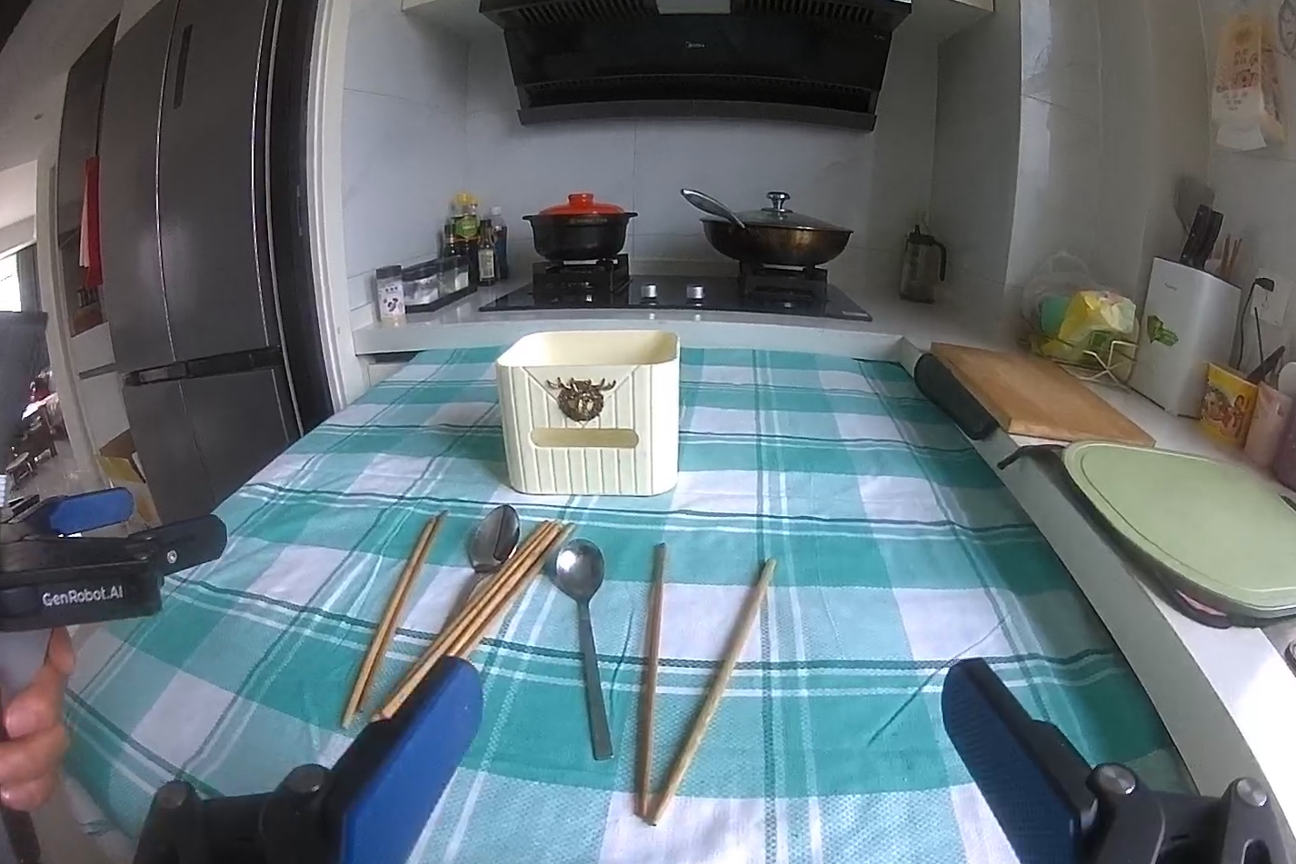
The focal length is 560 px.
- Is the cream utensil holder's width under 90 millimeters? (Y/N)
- N
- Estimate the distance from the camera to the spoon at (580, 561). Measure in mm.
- 394 millimeters
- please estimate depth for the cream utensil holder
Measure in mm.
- 465 millimeters
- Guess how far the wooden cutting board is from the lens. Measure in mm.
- 596 millimeters
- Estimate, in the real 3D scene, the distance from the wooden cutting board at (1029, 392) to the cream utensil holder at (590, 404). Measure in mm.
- 512 millimeters
